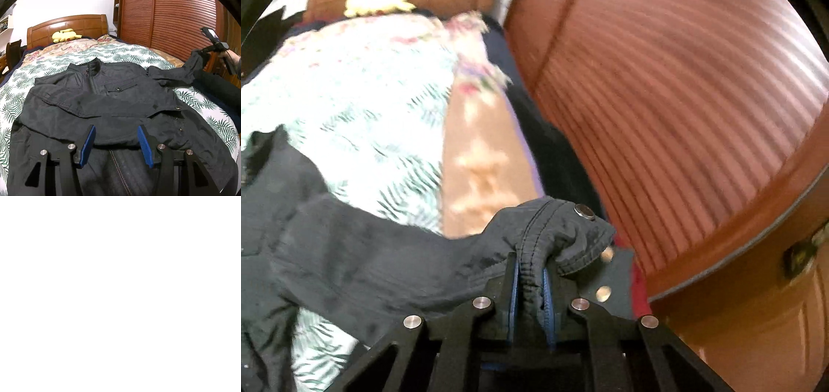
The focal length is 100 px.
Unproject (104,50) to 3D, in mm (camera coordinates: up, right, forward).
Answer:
(399, -131, 762)

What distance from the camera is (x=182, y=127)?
0.195 metres

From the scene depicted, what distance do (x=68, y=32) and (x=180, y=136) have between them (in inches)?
67.65

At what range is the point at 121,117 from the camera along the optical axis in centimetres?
22.9

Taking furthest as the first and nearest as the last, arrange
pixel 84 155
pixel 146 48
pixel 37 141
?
1. pixel 146 48
2. pixel 37 141
3. pixel 84 155

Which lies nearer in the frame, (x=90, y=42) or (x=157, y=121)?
(x=157, y=121)

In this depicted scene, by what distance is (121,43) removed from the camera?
113.7 cm

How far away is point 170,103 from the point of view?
271mm

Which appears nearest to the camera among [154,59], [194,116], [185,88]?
[194,116]

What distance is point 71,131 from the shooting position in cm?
18.5

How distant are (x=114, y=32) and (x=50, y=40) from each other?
1.229m

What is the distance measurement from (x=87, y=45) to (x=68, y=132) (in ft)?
3.821

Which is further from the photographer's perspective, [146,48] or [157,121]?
[146,48]

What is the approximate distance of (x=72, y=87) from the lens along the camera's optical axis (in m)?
0.322

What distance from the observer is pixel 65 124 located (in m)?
0.194

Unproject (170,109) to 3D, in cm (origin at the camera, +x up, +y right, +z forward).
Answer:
(-2.6, 12.3, 22.4)

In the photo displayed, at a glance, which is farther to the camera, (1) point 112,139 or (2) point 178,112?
(2) point 178,112

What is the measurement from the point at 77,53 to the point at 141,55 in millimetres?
535

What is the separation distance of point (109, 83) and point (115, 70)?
97 mm

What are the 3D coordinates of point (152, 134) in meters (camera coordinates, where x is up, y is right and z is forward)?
(-0.068, 0.060, 0.173)

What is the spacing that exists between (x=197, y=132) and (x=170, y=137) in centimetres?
9.7

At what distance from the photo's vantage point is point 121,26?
130.7cm

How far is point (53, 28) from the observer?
3.446ft
